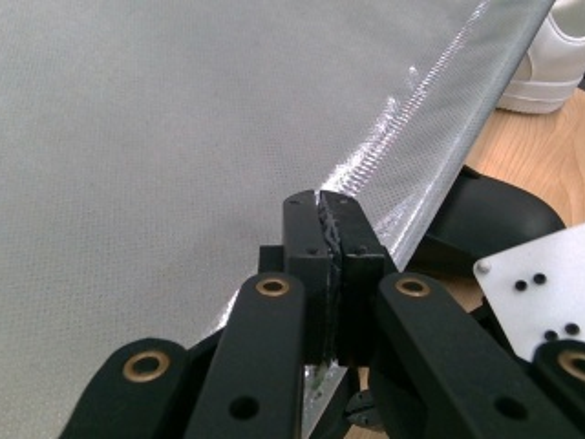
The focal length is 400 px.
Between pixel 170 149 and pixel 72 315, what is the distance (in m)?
0.063

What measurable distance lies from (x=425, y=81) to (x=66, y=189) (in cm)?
13.9

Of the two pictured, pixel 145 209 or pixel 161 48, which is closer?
pixel 145 209

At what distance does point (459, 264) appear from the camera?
0.294 meters

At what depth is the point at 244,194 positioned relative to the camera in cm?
13.4

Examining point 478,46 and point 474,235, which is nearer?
point 478,46

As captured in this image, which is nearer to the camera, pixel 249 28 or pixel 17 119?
pixel 17 119

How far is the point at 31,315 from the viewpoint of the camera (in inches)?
3.96

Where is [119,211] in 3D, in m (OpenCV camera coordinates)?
(-0.054, -0.003, 0.122)

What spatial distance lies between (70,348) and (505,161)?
40.7 centimetres

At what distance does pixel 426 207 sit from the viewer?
0.109m

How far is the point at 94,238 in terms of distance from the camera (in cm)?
11.6

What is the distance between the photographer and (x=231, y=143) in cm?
14.4

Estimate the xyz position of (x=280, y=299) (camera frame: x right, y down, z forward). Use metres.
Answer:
(-0.002, 0.014, 0.071)

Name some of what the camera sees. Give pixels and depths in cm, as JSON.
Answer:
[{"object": "grey fabric top shelf", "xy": [117, 165], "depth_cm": 13.0}]

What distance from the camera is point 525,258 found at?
16.2 cm

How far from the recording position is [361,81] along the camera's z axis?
163mm

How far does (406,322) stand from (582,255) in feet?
0.420
